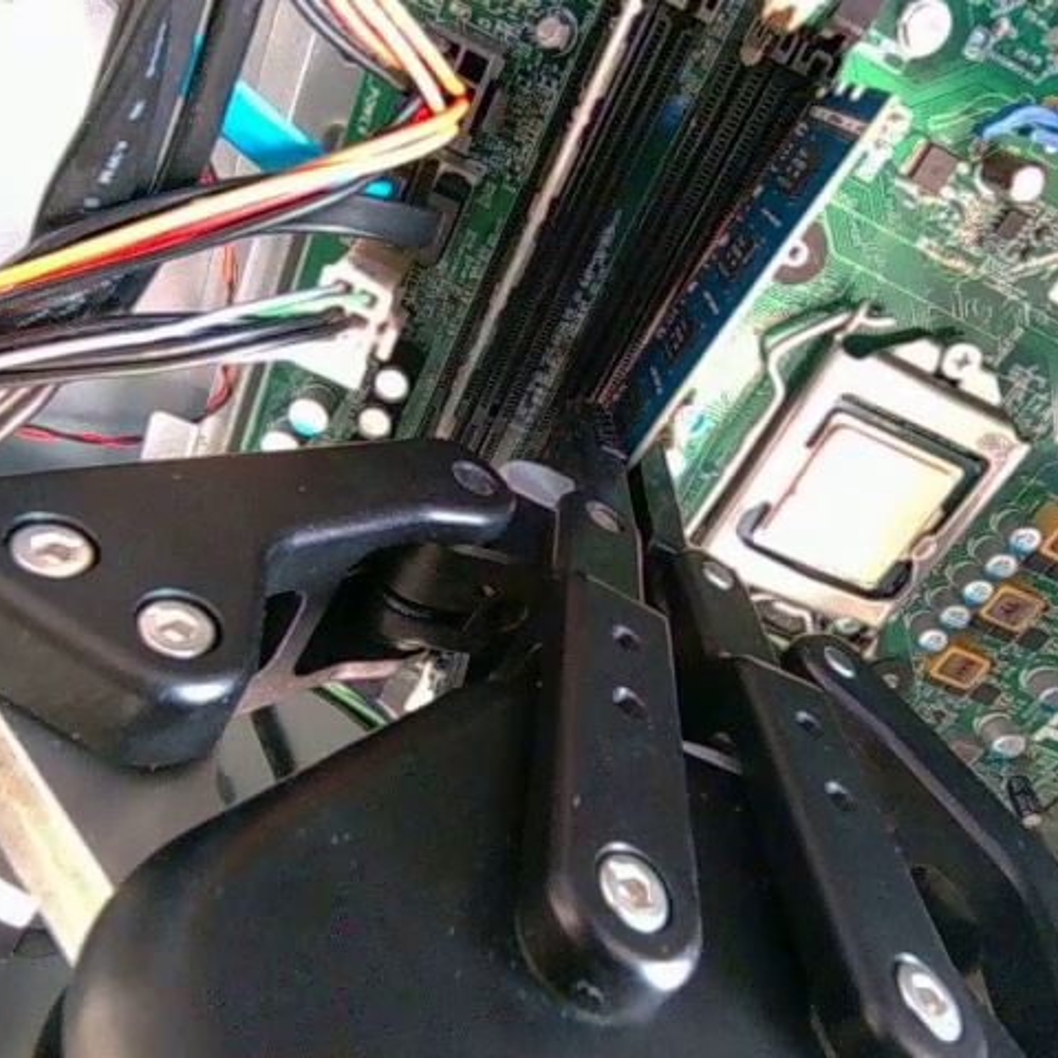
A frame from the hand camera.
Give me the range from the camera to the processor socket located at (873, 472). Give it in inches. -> 6.8 inches
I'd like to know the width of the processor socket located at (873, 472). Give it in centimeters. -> 5.5 centimeters
